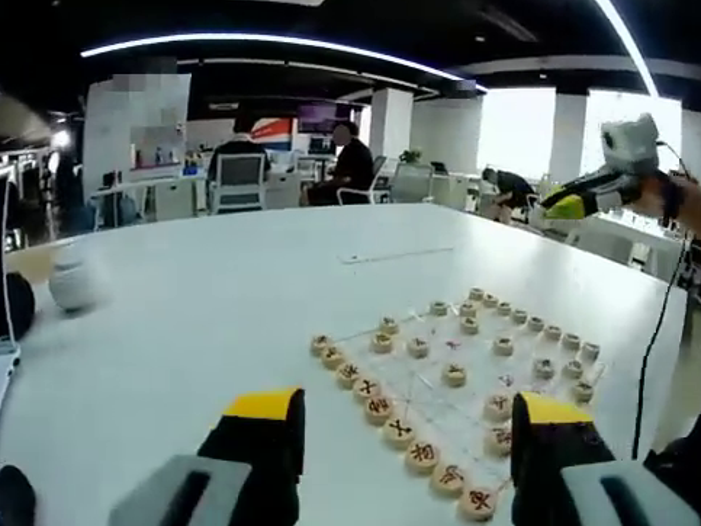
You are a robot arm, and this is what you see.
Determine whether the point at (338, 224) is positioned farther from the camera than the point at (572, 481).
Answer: Yes.
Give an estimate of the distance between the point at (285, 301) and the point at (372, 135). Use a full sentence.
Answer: The segment joining the point at (285, 301) and the point at (372, 135) has a length of 6.35 m.
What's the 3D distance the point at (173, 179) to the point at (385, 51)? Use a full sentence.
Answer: The point at (173, 179) and the point at (385, 51) are 3.32 m apart.
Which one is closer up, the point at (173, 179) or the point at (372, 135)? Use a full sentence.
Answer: Of the point at (173, 179) and the point at (372, 135), the camera is closer to the point at (173, 179).
